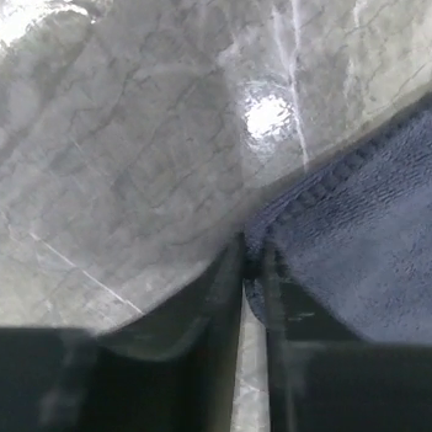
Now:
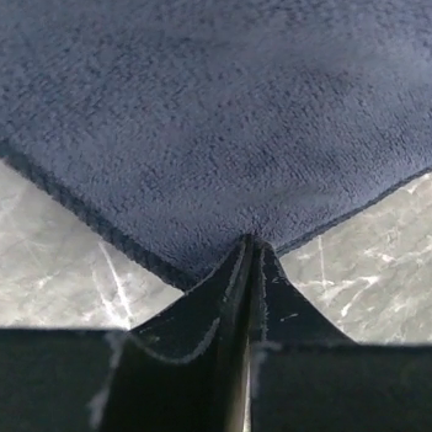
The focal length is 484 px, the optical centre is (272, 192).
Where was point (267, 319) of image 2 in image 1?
on the gripper
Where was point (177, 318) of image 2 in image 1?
on the gripper
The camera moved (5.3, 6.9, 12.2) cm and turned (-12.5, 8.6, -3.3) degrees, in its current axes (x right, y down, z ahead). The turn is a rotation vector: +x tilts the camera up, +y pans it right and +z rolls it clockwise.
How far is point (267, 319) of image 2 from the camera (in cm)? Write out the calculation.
Same point in image 1: it moves with the camera, so can't triangulate
Depth ≈ 8.6 cm
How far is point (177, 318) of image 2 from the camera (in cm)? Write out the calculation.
Same point in image 1: it moves with the camera, so can't triangulate
Depth ≈ 8.6 cm
